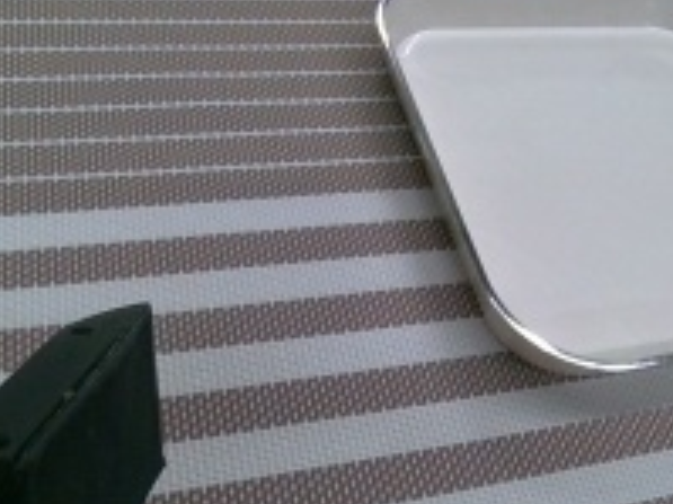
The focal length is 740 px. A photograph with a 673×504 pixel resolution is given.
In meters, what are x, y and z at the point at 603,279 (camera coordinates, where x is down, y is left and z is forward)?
(0.008, -0.079, 0.213)

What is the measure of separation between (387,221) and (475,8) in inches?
3.89

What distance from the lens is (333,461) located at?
0.168 meters

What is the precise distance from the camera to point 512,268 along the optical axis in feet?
0.689

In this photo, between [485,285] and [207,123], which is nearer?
[485,285]

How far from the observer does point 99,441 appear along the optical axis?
7.9cm

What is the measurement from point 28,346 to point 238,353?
4.9 cm

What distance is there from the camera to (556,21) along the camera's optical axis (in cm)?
27.7

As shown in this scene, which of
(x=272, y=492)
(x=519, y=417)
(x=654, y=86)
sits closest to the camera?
(x=272, y=492)

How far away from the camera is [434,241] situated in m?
0.211

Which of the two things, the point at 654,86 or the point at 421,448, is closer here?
the point at 421,448

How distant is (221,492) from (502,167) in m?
0.133

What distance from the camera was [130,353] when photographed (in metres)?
0.088

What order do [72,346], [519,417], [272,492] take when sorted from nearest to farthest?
[72,346] < [272,492] < [519,417]

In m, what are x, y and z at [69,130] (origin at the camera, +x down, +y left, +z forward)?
(-0.034, 0.075, 0.213)

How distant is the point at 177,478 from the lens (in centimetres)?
16.0

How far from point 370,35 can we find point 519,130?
62mm

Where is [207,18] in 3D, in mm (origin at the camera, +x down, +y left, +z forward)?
(-77, 42, 251)

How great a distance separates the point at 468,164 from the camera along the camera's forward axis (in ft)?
0.759

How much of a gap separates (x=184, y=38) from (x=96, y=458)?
18.9 cm

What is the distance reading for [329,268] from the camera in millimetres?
200

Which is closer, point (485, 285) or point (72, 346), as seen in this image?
point (72, 346)

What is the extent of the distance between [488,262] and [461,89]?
0.231 ft
